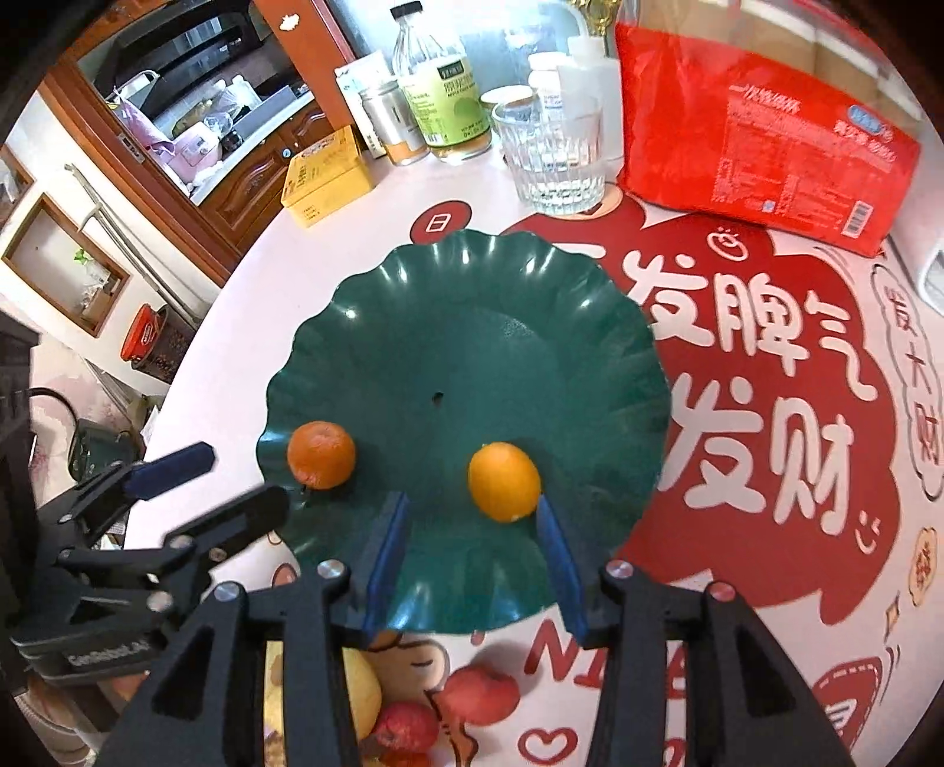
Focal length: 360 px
What's the grasp width for the smaller yellow citrus @ (502, 475) (mm)? Tell me briefly.
Answer: Something like 32 mm.
Depth estimate for the green plate @ (473, 339), please. [mm] Tell me briefly.
Answer: Around 215 mm.
please estimate depth for the red apple @ (483, 696)
[mm] Tell me briefly.
Answer: 118 mm or so.
